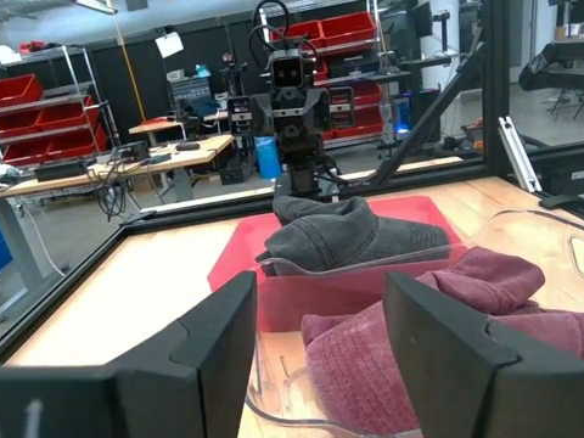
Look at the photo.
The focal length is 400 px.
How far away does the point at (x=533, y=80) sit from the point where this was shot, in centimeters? 69.7
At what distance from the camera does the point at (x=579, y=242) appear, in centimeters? 49.2
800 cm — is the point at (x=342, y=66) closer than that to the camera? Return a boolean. True
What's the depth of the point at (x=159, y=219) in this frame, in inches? 32.4
